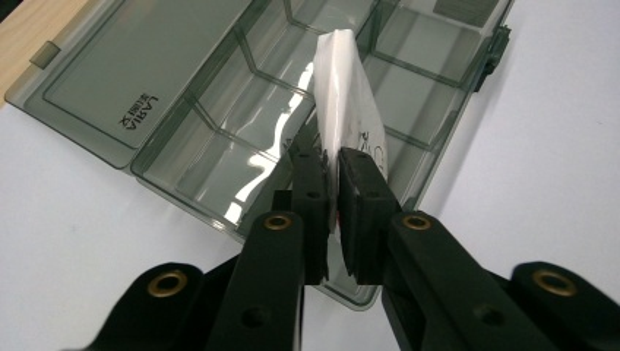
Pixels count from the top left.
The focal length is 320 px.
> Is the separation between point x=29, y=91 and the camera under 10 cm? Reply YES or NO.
NO
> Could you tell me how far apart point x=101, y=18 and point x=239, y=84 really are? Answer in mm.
Roughly 124 mm.
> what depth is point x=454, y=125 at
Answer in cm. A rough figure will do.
Roughly 15 cm.
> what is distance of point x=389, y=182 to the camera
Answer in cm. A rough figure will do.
About 18 cm.
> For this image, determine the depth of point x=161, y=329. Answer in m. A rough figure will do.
Roughly 0.05 m.
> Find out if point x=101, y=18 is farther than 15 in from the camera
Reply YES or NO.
NO
